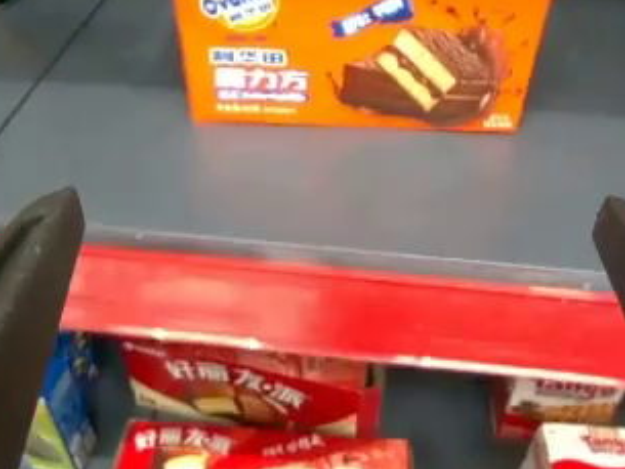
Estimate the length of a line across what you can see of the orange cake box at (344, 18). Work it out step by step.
True size ≈ 17.5 cm
Endpoints: (177, 14), (543, 24)
Apparent size = √((543 - 177)² + (24 - 14)²) = 366 px
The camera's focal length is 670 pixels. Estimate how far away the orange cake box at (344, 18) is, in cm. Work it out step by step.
Distance from the camera = focal length · true size / apparent size = 670 · 17.5 / 366 = 32.0 cm
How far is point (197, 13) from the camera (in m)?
0.321
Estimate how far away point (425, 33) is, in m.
0.321
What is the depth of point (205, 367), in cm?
63.4
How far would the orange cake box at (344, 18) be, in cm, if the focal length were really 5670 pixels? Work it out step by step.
Distance from the camera = focal length · true size / apparent size = 5670 · 17.5 / 366 = 271.1 cm
